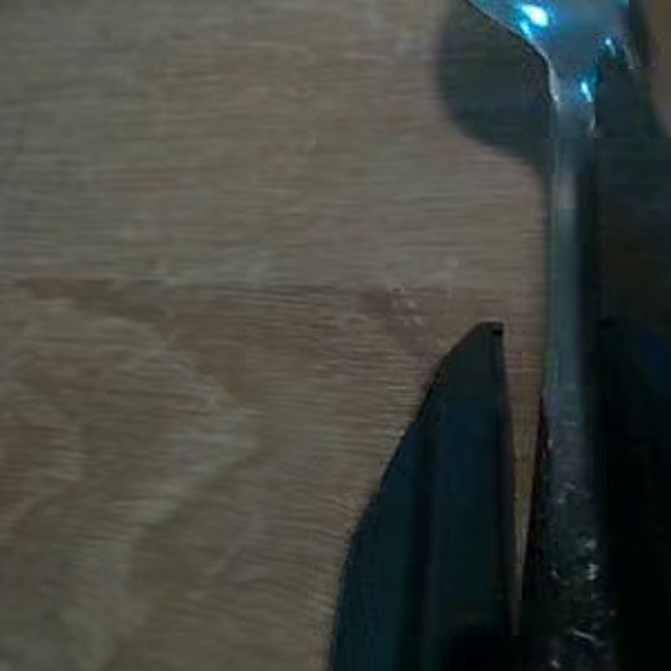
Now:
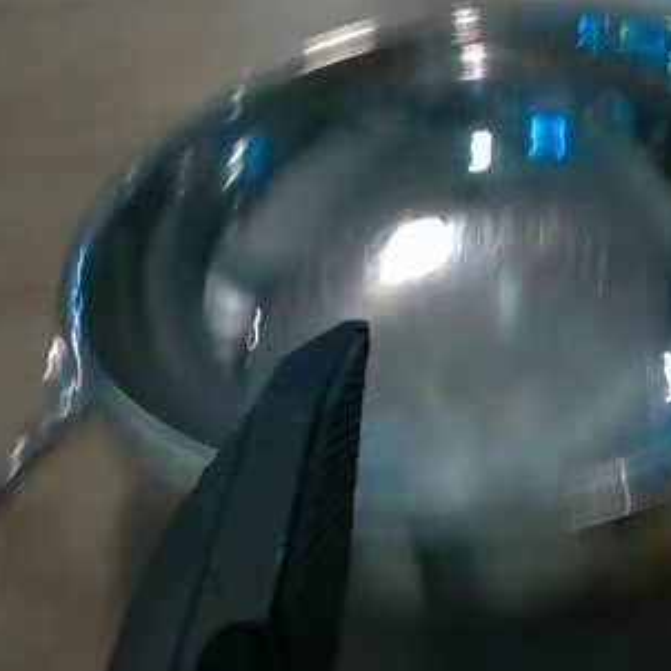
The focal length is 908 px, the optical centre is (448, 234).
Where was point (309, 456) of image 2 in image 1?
on the gripper
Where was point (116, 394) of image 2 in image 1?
moved
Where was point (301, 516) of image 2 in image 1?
on the gripper
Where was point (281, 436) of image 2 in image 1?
on the gripper
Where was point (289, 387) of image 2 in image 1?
on the gripper
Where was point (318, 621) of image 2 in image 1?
on the gripper
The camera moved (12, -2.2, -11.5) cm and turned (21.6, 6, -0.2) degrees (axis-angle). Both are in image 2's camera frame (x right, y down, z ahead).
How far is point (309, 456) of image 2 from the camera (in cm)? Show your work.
In image 1: it moves with the camera, so can't triangulate
Estimated depth ≈ 8.0 cm
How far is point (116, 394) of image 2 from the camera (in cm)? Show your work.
In image 1: it moved, so can't triangulate
Estimated depth ≈ 13.7 cm
